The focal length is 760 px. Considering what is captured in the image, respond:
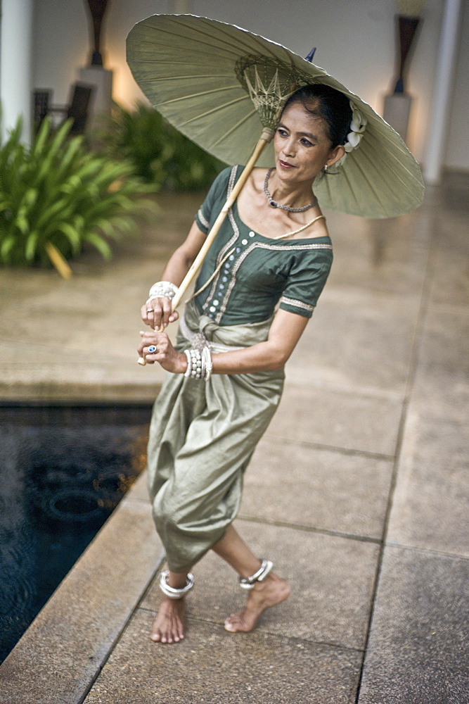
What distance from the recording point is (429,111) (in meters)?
13.6

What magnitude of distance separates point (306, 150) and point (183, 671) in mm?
1572

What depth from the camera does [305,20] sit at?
13438 mm

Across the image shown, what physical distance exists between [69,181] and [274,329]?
4525 mm

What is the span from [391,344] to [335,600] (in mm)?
2886

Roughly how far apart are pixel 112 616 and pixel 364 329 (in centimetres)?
350

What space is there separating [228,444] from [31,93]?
5.50 metres

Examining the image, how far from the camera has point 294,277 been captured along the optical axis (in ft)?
6.91

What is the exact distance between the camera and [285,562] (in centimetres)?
290

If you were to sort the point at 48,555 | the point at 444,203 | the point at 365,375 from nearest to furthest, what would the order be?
the point at 48,555
the point at 365,375
the point at 444,203

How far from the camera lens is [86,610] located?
8.36 ft

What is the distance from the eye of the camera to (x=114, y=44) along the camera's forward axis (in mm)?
14188

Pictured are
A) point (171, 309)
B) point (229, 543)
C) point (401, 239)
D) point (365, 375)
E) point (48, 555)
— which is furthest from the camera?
point (401, 239)

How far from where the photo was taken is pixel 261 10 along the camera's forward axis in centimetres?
1355

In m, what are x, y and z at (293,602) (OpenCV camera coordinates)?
(0.21, 0.89, 2.70)

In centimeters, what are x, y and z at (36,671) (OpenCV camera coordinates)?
(-59, 95, 226)

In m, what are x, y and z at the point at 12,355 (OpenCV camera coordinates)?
(-1.29, 0.02, 4.43)

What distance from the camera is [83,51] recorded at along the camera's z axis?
14469 millimetres

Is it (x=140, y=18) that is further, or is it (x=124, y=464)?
(x=140, y=18)

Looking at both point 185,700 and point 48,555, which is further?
point 48,555

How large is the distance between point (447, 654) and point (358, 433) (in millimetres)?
1617

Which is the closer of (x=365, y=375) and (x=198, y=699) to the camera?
(x=198, y=699)

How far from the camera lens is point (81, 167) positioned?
6.67 meters
